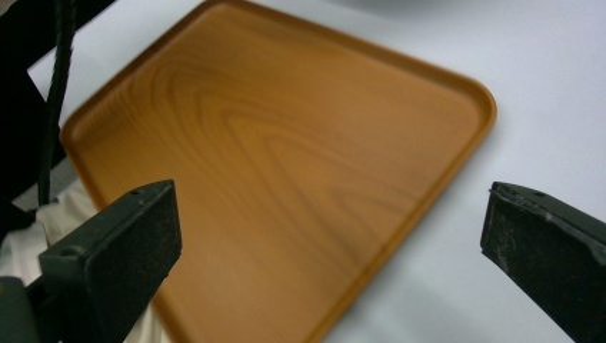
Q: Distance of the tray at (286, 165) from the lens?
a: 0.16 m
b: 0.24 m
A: b
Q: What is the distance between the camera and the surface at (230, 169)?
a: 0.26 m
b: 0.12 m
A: a
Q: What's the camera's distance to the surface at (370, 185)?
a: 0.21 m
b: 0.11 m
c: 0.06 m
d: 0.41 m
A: a
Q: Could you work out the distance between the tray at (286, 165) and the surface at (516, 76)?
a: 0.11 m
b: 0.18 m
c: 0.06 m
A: b
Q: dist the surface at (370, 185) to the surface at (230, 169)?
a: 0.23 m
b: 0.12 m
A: b
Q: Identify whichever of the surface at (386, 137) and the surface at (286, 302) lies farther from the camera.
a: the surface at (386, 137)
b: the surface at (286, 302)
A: a
